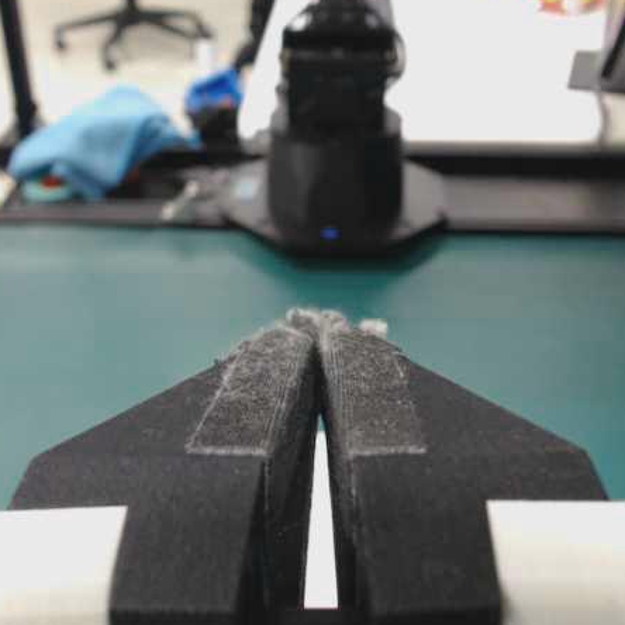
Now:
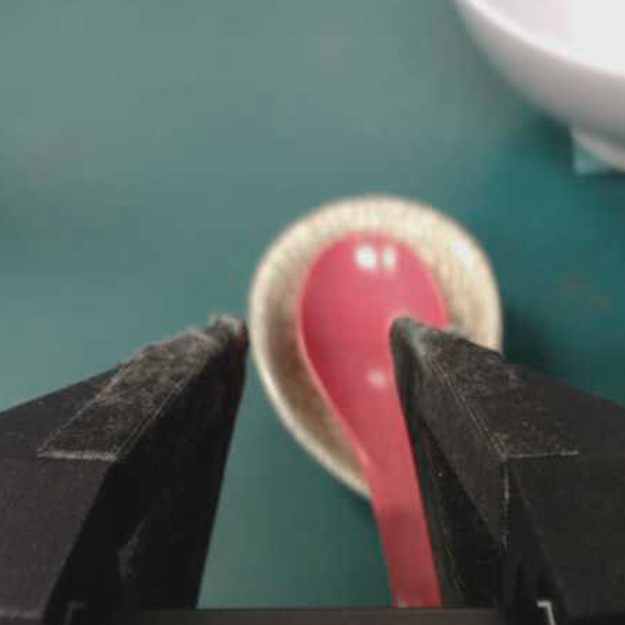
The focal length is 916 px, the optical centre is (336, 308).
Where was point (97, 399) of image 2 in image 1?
on the gripper
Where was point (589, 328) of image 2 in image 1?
out of view
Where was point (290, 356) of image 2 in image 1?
out of view
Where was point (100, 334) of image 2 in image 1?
out of view
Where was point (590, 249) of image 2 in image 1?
out of view
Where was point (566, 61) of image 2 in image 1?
out of view
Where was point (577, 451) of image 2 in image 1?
on the gripper
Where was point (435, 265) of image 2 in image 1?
out of view
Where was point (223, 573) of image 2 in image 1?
out of view
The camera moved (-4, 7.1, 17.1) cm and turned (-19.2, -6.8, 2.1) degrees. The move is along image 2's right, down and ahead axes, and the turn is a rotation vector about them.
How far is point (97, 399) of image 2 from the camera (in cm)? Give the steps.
Same point in image 1: it moves with the camera, so can't triangulate
Depth by eye ≈ 10.9 cm
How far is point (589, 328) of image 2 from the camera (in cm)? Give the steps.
Same point in image 1: out of view, so can't triangulate
Depth by eye ≈ 24.9 cm
